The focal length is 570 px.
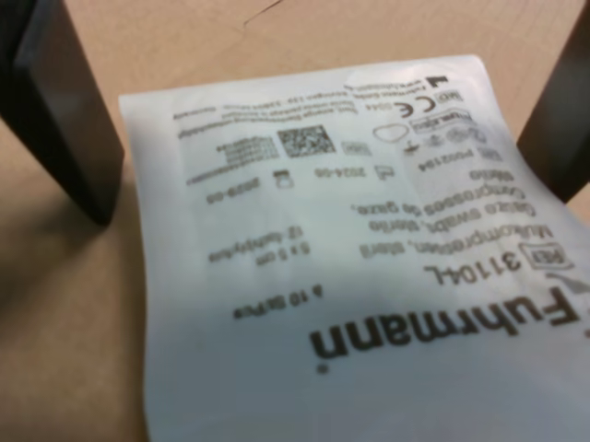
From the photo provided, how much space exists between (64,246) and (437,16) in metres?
0.161

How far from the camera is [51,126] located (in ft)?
0.280

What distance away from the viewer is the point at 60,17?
87 mm

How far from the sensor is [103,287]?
10.4 cm

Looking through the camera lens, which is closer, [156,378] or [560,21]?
[156,378]

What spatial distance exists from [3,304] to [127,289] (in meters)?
0.020

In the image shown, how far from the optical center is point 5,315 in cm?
9.6

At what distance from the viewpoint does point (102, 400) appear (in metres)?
0.090

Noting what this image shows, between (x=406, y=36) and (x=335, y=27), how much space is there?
0.084 ft

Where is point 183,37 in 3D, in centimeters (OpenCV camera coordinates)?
(-3.3, -5.3, 16.5)

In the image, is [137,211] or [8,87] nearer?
[8,87]

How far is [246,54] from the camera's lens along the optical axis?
0.545 feet

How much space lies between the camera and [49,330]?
3.79 inches

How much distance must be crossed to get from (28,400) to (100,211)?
0.035 meters

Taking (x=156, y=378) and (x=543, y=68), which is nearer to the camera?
(x=156, y=378)

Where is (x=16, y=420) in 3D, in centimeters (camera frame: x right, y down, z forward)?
(-4.2, 3.0, 8.6)

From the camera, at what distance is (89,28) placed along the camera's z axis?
15.7 centimetres

